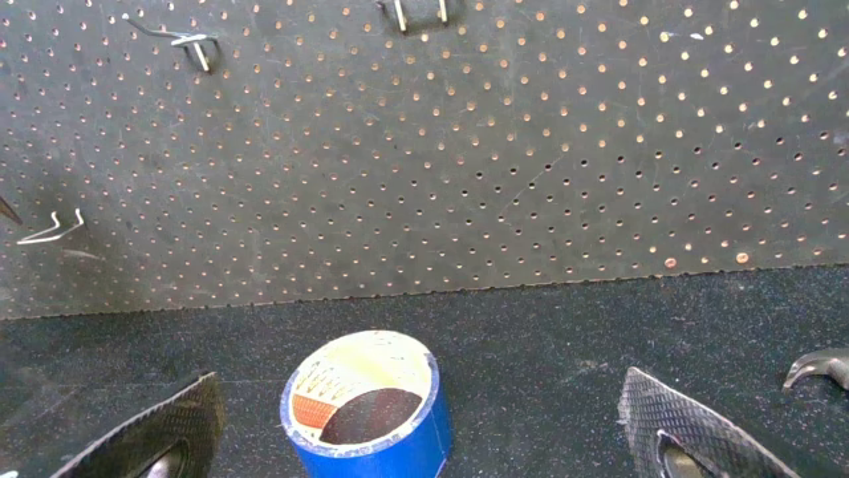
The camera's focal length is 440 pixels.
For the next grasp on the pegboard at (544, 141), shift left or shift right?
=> right
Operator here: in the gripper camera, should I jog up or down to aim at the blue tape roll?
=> down
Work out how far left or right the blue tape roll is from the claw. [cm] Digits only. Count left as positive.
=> 0.8
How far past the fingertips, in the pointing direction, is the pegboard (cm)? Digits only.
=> 23.9
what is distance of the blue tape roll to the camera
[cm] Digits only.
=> 21.4
